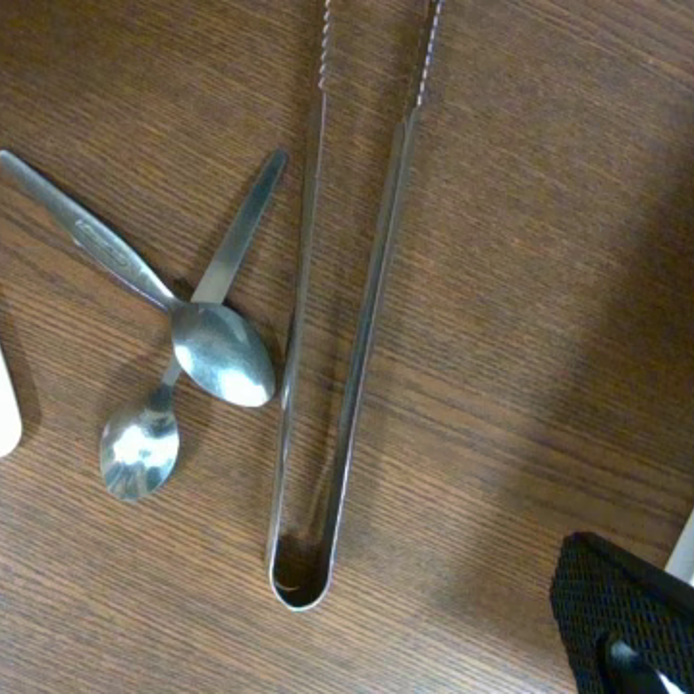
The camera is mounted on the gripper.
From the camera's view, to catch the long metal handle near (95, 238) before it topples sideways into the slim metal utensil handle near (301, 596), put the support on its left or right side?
right

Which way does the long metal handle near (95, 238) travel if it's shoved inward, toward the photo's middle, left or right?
right

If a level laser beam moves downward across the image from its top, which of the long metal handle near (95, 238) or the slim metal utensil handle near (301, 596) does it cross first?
the long metal handle

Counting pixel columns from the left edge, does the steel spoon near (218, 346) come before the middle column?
yes

